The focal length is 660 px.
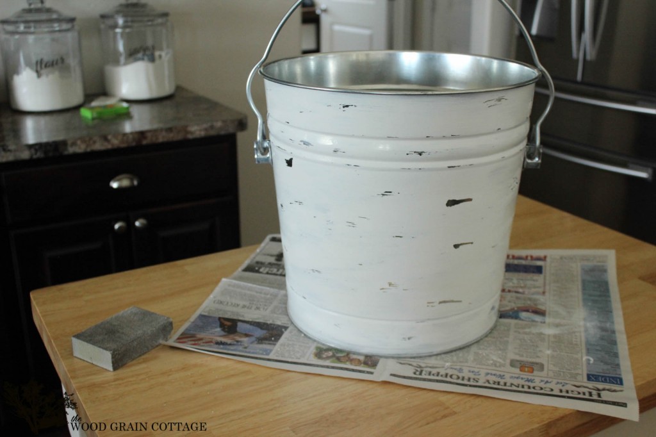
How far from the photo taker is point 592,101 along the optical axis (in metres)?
2.39

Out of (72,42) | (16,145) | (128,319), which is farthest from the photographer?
(72,42)

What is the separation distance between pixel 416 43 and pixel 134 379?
10.8 feet

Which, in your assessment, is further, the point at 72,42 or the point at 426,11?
the point at 426,11

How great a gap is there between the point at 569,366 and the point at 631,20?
5.91ft

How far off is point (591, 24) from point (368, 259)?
193 centimetres

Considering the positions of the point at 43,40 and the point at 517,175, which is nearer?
the point at 517,175

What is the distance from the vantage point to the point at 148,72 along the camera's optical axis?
1804 millimetres

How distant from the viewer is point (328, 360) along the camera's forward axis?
78cm

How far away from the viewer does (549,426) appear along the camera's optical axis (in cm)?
67

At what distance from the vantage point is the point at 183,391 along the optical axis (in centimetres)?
72

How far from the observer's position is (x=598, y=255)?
106 centimetres

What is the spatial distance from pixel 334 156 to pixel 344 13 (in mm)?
3650

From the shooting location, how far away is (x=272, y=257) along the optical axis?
1.06 metres

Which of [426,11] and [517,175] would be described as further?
[426,11]

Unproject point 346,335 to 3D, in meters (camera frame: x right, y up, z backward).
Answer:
(0.02, -0.14, -0.79)

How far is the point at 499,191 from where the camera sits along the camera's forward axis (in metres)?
0.74

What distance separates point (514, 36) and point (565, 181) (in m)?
0.65

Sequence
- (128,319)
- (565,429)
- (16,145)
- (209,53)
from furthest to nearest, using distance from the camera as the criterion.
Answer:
(209,53) > (16,145) > (128,319) > (565,429)

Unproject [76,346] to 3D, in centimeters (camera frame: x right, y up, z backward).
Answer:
(-30, -15, -78)

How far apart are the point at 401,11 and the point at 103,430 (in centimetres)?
342

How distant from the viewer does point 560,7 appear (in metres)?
2.44

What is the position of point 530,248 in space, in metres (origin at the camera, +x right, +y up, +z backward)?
(0.34, -0.05, -1.10)
